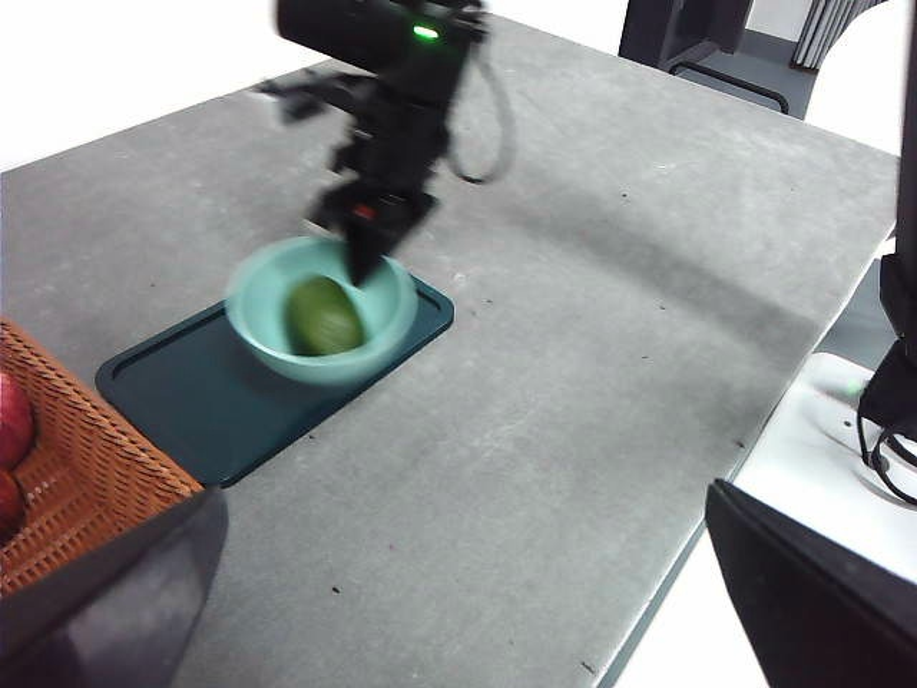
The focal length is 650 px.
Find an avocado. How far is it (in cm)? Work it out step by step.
Pixel: (325, 317)
Opposite edges: (287, 331), (352, 305)
Apparent size = √((352 - 287)² + (331 - 305)²) = 70 px
True size ≈ 5.6 cm
Depth = focal length × true size / apparent size = 650 × 5.6 / 70 = 52.0 cm
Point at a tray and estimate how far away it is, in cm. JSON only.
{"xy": [217, 403], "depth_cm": 50.9}
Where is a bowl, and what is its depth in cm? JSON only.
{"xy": [376, 334], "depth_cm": 53.4}
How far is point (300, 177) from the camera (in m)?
0.761
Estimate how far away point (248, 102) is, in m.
0.886
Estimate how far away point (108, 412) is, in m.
0.420
